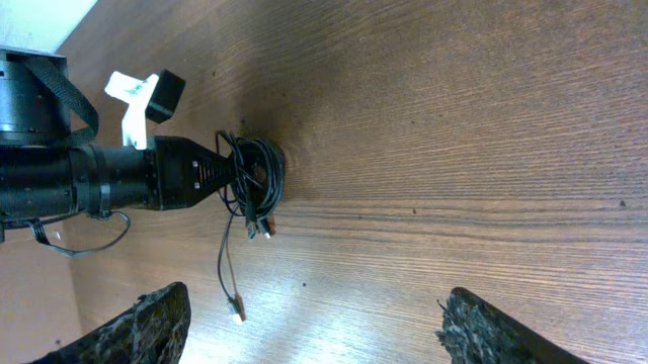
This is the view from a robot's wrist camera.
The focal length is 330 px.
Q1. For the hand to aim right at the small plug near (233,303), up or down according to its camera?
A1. Down.

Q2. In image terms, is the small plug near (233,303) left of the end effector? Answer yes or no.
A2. Yes

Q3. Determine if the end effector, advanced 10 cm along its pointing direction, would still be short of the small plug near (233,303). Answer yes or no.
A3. Yes

